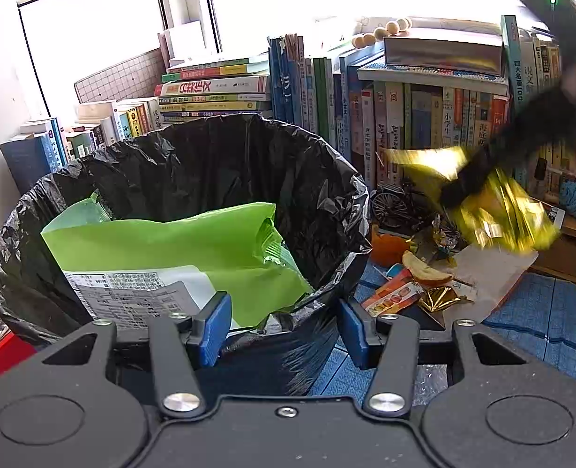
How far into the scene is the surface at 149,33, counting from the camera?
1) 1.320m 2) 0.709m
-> 2)
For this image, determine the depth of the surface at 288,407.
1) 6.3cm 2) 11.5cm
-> 1)
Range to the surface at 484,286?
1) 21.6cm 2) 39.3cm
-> 2)
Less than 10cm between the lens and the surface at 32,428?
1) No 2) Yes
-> 2)
